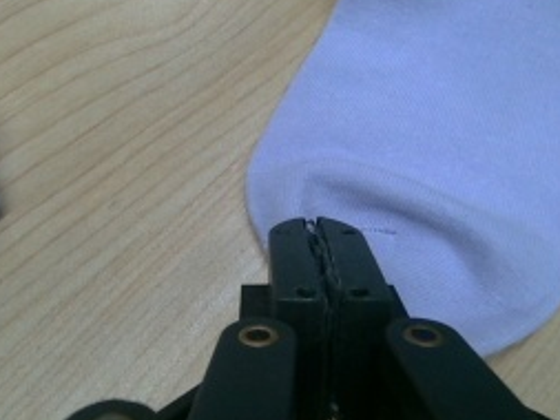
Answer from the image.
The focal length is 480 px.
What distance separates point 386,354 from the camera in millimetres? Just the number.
69
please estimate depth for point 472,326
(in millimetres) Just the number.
95
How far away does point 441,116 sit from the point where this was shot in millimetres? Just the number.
122
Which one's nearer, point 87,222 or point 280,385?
point 280,385
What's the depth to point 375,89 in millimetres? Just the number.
127
